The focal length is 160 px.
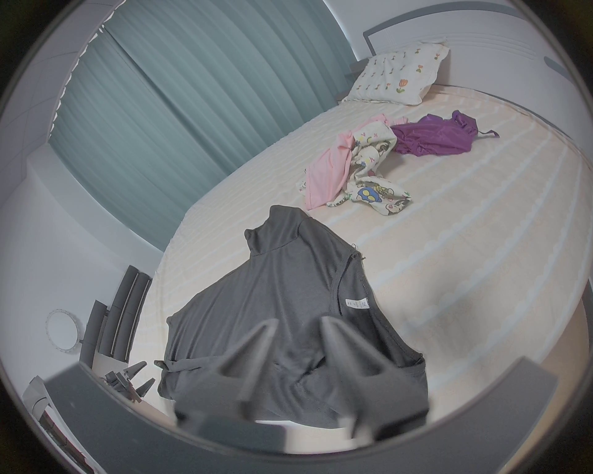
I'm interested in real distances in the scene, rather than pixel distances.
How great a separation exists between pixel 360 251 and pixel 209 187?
1806 millimetres

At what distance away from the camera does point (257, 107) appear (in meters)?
1.138

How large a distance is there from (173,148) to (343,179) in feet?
5.846

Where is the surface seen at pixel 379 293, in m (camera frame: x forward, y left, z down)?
(0.204, -0.117, 0.079)

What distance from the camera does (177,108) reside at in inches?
38.44

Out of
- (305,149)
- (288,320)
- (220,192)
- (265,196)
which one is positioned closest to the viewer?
(288,320)

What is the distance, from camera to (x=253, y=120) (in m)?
1.212

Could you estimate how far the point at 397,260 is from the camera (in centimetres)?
21.4

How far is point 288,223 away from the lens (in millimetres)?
376

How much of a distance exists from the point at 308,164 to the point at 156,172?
1841mm

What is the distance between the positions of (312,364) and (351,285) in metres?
0.126

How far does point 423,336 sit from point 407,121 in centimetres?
47.2

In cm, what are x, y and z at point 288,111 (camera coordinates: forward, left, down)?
(120.4, 7.0, -112.7)

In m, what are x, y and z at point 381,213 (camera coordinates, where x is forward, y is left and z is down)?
(0.274, -0.157, -0.044)

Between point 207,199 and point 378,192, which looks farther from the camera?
point 207,199

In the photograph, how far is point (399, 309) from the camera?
0.177m

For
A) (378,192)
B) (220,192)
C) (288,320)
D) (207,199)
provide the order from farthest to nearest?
1. (207,199)
2. (220,192)
3. (378,192)
4. (288,320)

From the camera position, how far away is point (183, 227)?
1047 millimetres

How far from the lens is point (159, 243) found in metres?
2.064

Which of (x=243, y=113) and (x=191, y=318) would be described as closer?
(x=191, y=318)

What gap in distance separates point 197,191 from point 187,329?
168.4 cm

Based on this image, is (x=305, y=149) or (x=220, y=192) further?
(x=220, y=192)

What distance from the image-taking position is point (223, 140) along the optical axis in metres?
1.285
